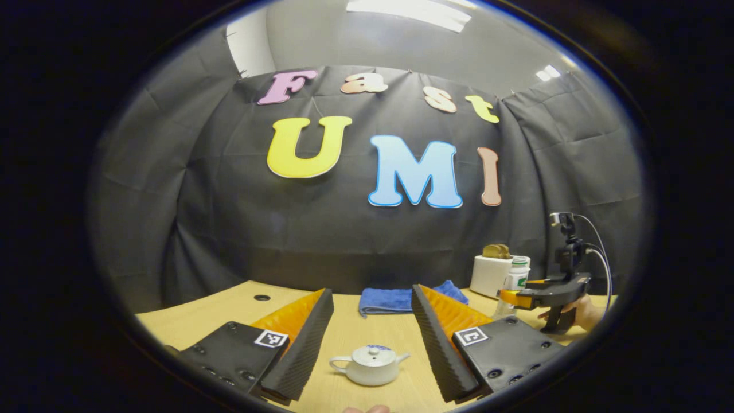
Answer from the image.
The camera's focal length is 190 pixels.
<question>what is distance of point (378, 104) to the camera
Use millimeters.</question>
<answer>747</answer>
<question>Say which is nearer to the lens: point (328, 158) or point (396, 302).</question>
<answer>point (396, 302)</answer>
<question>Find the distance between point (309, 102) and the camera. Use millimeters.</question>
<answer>733</answer>
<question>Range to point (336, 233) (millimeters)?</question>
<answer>622</answer>
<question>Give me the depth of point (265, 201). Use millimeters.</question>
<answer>612</answer>
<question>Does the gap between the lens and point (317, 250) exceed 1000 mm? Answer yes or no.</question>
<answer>No</answer>
